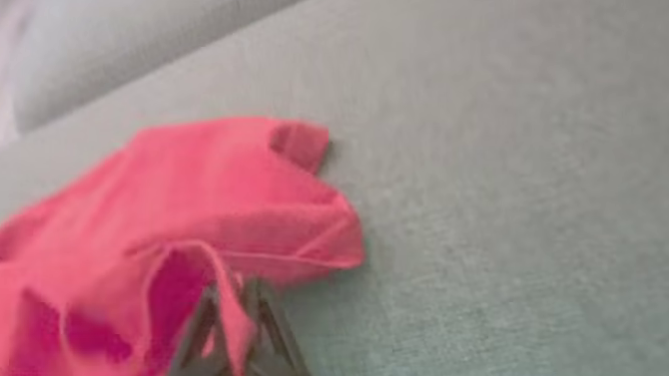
> The surface at x=197, y=54 and the surface at x=317, y=277: distance? A rough figure will do.
Looks like 0.23 meters.
> Kindly provide the distance between the surface at x=333, y=246 and the surface at x=297, y=22. A rough figure will do.
I'd say 0.21 meters.
> If you measured from the camera, would the surface at x=297, y=22 or the surface at x=333, y=246 be closer?
The surface at x=333, y=246, it seems.
> How far back from the lens is the surface at x=317, y=277? A rough figure will do.
About 0.18 meters from the camera.
